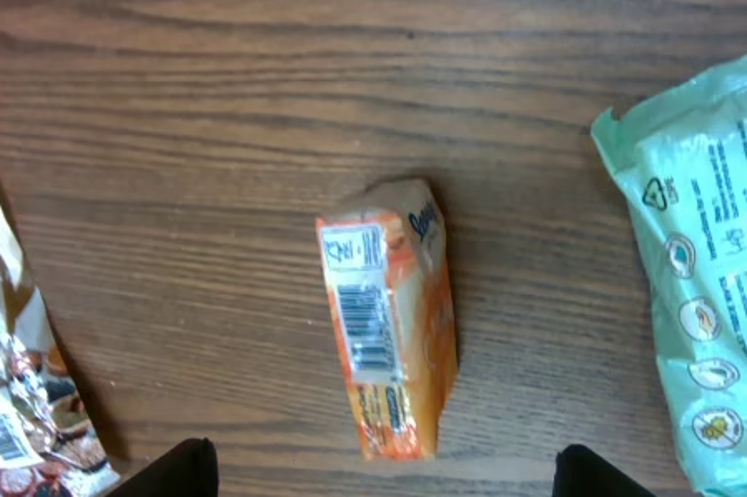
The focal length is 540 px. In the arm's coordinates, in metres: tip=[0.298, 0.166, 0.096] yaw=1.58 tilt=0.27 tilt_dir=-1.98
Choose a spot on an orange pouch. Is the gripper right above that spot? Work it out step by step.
Orange pouch: pixel (381, 235)
Going straight down, the gripper lands at: (452, 309)
Error right in the picture ~ -0.016 m
Error up in the picture ~ 0.028 m
Picture right, in the arm's axes = (cos(yaw), sin(yaw)) = (cos(1.58), sin(1.58)) = (-0.009, 1.000)
Picture up, in the arm's axes = (-sin(yaw), cos(yaw)) = (-1.000, -0.009)
Move = error right * picture right + error up * picture up = -0.016 * (-0.009, 1.000) + 0.028 * (-1.000, -0.009) = (-0.028, -0.016) m
Goal = tip + move = (0.298, 0.166) + (-0.028, -0.016) = (0.270, 0.150) m
Distance to move = sqrt((-0.028)**2 + (-0.016)**2) = 0.032 m
Lined up (within 0.02 m)? 0.032 >= 0.02, so no
